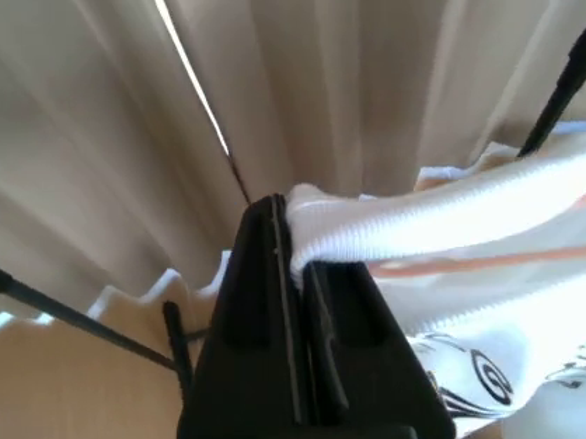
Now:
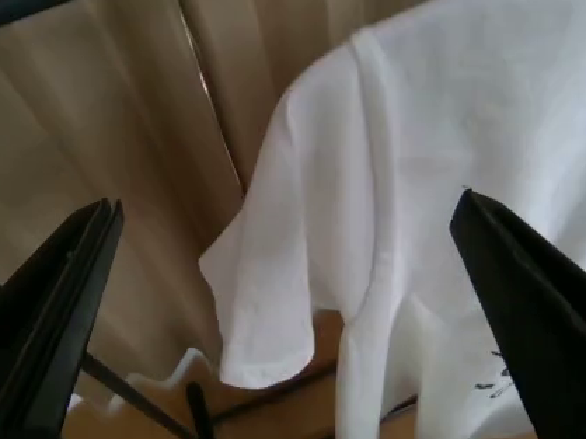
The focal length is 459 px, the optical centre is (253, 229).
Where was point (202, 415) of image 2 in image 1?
[177, 331]
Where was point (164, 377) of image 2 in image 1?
[140, 295]
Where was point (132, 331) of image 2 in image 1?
[100, 249]
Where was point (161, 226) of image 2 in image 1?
[118, 140]
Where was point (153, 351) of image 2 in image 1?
[126, 269]
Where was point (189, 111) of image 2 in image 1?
[135, 2]
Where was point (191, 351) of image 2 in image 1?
[170, 271]
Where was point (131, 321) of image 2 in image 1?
[98, 239]
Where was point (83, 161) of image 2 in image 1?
[12, 61]
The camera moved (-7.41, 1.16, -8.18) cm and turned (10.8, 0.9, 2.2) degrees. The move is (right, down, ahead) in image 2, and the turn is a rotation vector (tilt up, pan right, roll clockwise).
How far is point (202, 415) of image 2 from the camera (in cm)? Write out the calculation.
Match in image 1: (177, 331)
Lens distortion: small
With the camera's turn undone = (177, 331) rotated by (-10.8, -0.9, -2.2) degrees = (170, 431)
Disparity in x = 170 − 202 = -32 px
Pixels from centre = 170 − 253 = -83 px
Depth = (focal length × move right − pixels from centre × move ahead) / disparity = (459 × (-7.41) − (-83) × (-8.18)) / (-32) = (-3401.19 − 678.94) / (-32) = -4080.13 / (-32) = 127.5 cm
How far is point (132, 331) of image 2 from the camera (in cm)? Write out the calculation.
Match in image 1: (100, 249)
Lens distortion: small
With the camera's turn undone = (100, 249) rotated by (-10.8, -0.9, -2.2) degrees = (90, 344)
Disparity in x = 90 − 132 = -42 px
Pixels from centre = 90 − 253 = -163 px
Depth = (focal length × move right − pixels from centre × move ahead) / disparity = (459 × (-7.41) − (-163) × (-8.18)) / (-42) = (-3401.19 − 1333.34) / (-42) = -4734.53 / (-42) = 112.7 cm
